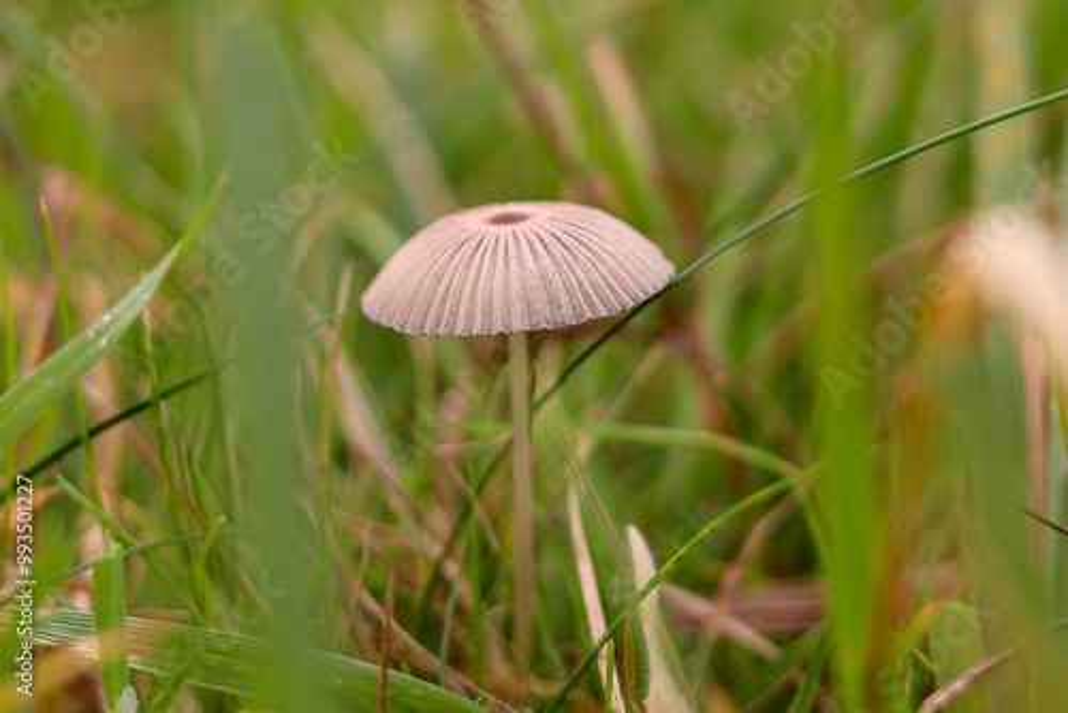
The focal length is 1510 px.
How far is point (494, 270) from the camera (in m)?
0.105
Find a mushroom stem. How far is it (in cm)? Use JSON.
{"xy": [522, 498], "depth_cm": 11.2}
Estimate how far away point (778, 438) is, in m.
0.143
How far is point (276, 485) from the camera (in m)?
0.071
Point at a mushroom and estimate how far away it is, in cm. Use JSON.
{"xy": [515, 302], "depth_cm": 10.3}
